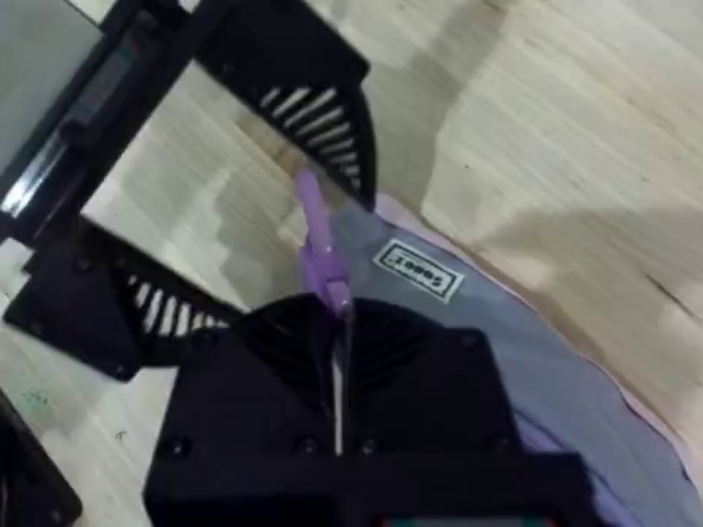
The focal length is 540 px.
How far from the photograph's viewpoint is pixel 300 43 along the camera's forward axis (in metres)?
0.186

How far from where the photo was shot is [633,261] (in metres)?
0.272

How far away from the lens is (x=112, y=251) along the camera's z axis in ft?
0.646

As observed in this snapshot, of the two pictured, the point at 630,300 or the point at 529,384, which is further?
the point at 630,300

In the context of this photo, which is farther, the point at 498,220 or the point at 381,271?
the point at 498,220

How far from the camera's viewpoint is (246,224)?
341 mm

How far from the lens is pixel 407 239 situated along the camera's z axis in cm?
24.6

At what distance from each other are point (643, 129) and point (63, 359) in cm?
40.6

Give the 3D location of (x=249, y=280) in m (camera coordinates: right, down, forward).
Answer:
(-0.066, 0.011, 0.342)

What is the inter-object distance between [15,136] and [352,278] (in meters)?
0.135

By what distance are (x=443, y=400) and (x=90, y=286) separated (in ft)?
0.448

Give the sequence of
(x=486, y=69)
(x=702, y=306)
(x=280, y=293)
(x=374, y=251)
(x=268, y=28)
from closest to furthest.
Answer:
(x=268, y=28) → (x=374, y=251) → (x=702, y=306) → (x=486, y=69) → (x=280, y=293)

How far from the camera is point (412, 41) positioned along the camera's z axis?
30.4 centimetres

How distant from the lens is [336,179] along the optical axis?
0.237 meters

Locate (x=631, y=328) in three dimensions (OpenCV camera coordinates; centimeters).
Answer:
(14.0, 3.3, 27.3)

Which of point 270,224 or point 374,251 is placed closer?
point 374,251

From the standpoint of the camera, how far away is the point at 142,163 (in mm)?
366

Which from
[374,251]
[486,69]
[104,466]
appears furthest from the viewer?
[104,466]

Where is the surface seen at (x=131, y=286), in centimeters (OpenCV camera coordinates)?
(-8.6, 0.9, 20.6)

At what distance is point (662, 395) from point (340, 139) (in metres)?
0.202

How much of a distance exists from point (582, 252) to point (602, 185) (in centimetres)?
3.6

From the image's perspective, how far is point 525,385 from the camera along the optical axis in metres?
0.218

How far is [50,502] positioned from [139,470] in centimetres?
8.0
